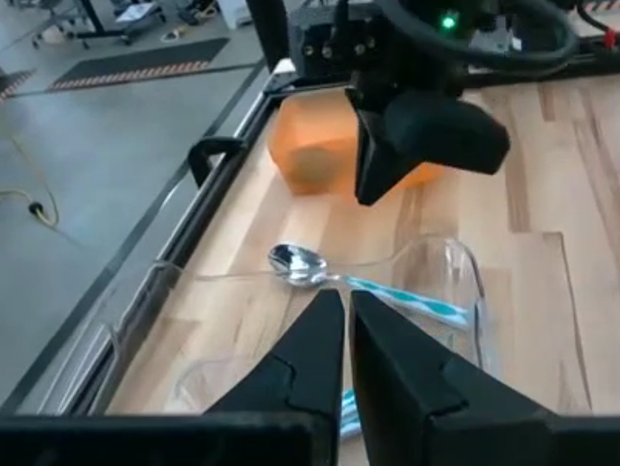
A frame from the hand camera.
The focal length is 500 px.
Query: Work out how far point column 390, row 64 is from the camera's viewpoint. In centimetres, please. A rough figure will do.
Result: ~29 cm.
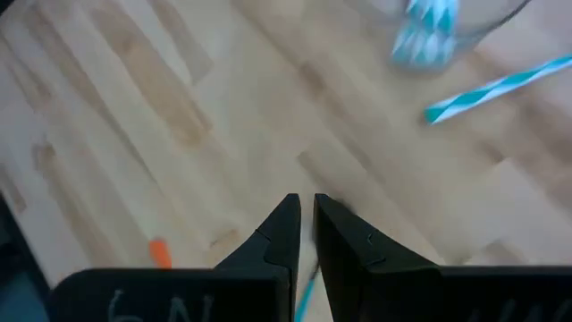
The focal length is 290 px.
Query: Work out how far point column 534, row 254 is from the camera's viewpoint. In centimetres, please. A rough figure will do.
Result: ~22 cm.
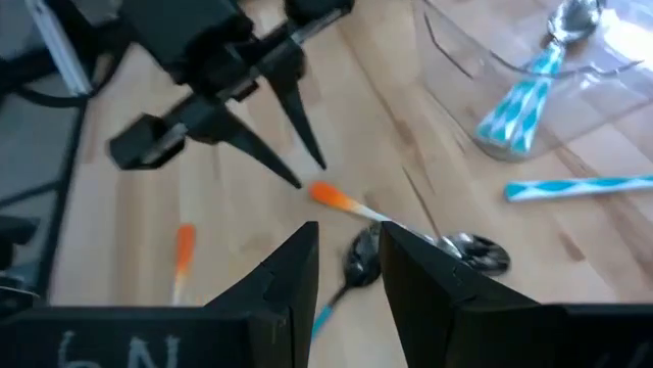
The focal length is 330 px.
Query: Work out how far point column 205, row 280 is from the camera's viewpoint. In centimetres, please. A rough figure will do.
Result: ~29 cm.
